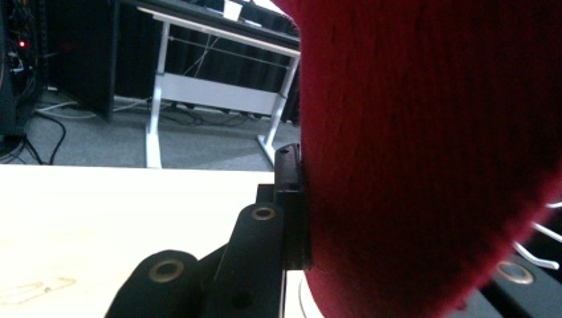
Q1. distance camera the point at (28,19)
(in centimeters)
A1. approximately 138.0cm

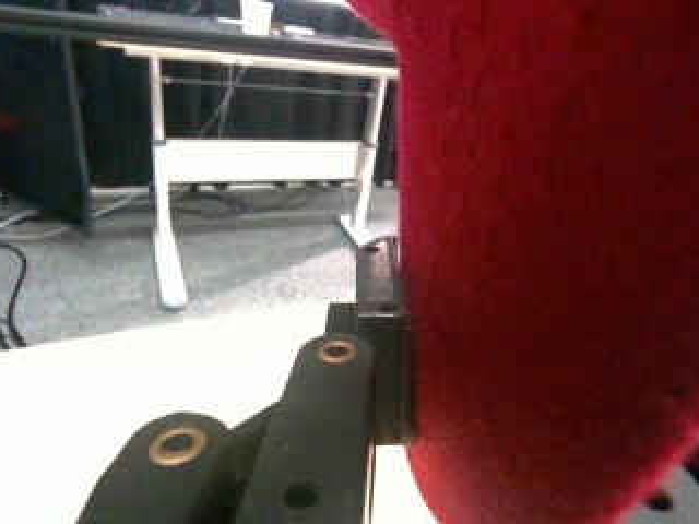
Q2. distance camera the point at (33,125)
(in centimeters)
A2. approximately 142.0cm

